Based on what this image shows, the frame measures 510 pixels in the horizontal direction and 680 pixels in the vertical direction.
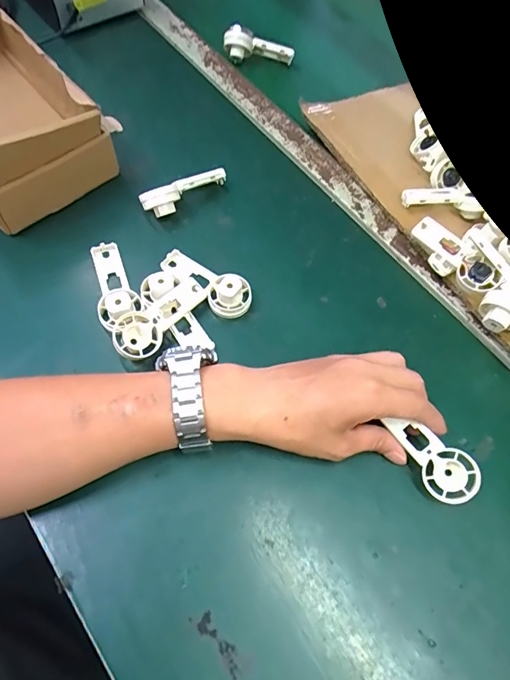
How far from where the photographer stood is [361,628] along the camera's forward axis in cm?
31.0

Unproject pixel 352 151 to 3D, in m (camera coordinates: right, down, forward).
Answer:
(0.112, -0.217, 0.511)

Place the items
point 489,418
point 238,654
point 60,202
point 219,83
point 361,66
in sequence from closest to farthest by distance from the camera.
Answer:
1. point 238,654
2. point 489,418
3. point 60,202
4. point 219,83
5. point 361,66

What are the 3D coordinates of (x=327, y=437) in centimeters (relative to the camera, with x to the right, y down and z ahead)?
(5.3, 7.1, 32.1)

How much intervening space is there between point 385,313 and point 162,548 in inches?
11.09

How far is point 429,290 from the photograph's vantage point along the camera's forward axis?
17.38 inches

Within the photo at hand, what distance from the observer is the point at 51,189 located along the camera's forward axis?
1.394 feet

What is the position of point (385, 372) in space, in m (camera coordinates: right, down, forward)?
(0.097, 0.024, 0.327)

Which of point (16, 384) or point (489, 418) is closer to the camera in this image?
point (16, 384)

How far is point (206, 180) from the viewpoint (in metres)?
0.458

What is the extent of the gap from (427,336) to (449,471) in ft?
0.413

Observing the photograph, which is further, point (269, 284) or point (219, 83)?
point (219, 83)

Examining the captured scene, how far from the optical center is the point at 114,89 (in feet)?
1.781

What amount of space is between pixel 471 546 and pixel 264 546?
15.8 centimetres

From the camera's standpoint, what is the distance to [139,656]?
0.296 metres

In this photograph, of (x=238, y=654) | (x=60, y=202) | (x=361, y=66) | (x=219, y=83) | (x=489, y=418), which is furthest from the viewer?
(x=361, y=66)

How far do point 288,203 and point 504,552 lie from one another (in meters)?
0.361

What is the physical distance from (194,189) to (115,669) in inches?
16.36

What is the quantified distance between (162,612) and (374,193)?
1.432ft

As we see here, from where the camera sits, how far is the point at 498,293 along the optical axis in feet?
1.304

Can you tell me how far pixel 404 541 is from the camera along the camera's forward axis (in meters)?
0.336

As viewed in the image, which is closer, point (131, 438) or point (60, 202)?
point (131, 438)

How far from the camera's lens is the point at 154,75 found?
1.876 feet
